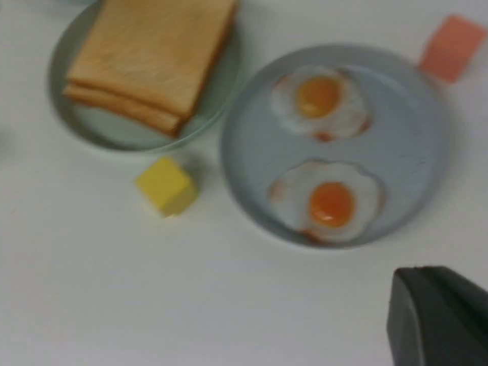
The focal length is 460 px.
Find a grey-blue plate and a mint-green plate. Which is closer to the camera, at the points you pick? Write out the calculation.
Grey-blue plate: at (400, 149), depth ≈ 39.2 cm
Mint-green plate: at (111, 131), depth ≈ 43.4 cm
Depths: 39.2 < 43.4
Closer to the camera: grey-blue plate
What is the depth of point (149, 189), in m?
0.370
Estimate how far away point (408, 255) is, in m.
0.362
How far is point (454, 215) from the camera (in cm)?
37.0
